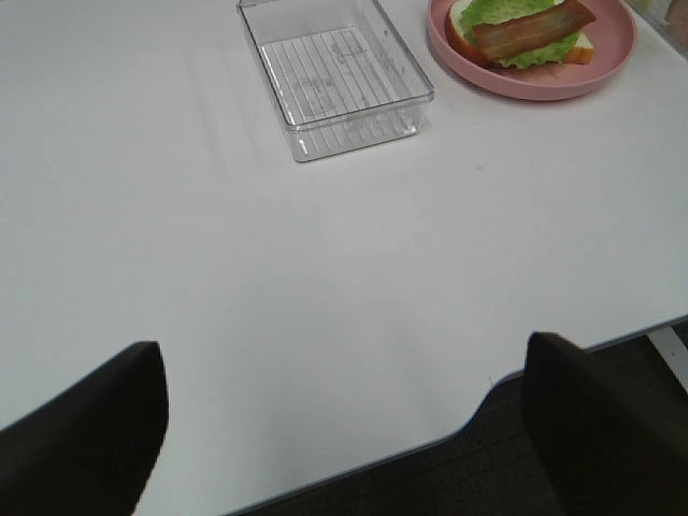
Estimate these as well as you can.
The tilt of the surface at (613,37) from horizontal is 41 degrees.
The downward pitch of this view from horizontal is 58 degrees.
